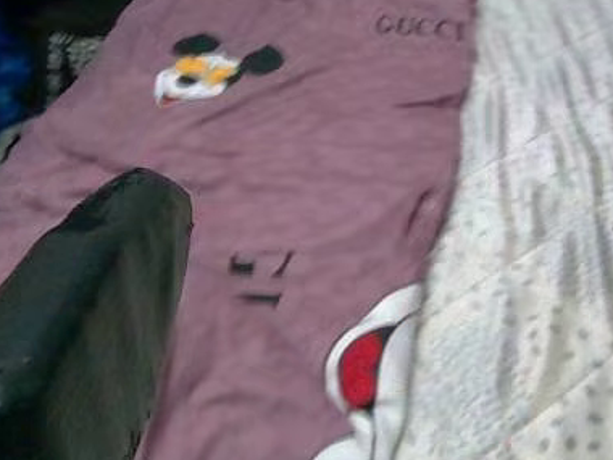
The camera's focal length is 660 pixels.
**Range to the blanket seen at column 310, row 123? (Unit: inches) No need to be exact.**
23 in

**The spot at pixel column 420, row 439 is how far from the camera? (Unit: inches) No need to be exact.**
15 in

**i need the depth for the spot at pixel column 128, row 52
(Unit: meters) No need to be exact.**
0.74 m

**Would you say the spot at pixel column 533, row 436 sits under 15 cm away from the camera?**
nope

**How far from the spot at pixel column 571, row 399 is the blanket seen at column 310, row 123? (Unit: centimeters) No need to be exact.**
32 cm

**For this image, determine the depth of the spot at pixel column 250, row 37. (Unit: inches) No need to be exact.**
28 in

